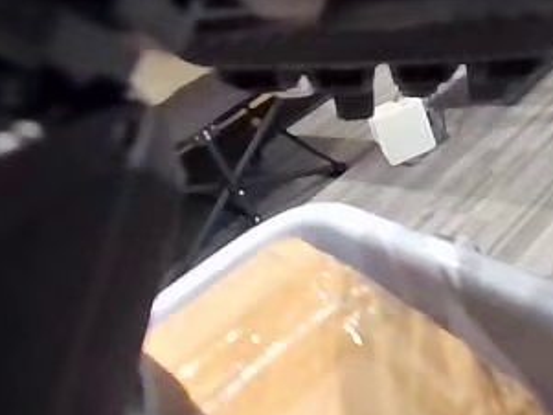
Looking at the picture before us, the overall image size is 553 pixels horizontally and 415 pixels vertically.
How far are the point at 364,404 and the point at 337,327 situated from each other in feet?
0.095

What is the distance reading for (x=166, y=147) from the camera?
67 millimetres

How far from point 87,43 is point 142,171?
1.4 centimetres

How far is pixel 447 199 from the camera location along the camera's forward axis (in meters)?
1.271

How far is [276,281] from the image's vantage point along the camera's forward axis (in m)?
0.205

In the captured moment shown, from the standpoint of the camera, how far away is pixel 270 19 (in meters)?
0.062

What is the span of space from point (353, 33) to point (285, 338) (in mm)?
135

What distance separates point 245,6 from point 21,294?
0.037 metres

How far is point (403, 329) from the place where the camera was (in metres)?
0.170

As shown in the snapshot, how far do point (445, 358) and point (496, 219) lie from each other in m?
1.067

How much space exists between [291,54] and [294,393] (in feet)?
0.405

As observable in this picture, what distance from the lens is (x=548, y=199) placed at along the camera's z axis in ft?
3.666

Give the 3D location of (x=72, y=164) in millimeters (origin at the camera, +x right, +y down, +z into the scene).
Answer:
(-20, -4, 57)

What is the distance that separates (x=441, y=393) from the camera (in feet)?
0.491

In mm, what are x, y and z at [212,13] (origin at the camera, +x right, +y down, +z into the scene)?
(-7, -21, 60)

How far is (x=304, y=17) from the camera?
62 mm

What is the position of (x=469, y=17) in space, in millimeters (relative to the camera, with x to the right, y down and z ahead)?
(22, -22, 62)

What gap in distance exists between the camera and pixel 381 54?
0.072 meters
